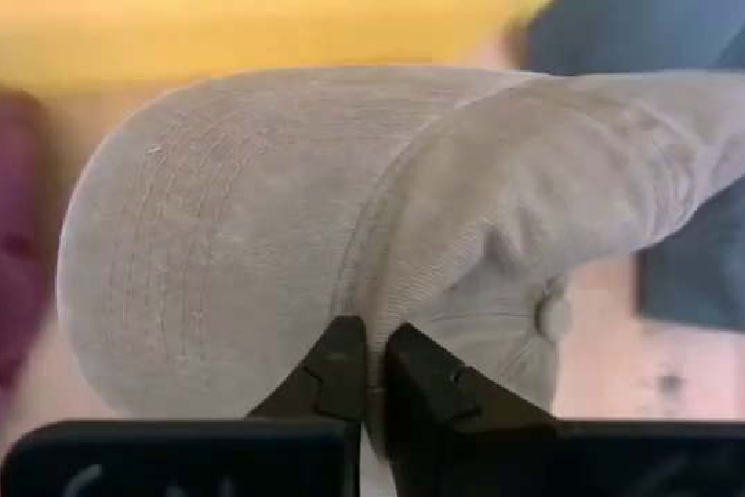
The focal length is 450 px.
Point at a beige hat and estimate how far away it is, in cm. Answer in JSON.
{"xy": [386, 193], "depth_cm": 10.6}
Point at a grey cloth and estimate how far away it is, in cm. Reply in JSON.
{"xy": [592, 35], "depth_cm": 17.9}
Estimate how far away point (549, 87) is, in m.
0.118
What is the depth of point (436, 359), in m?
0.078
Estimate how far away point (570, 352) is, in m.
0.207
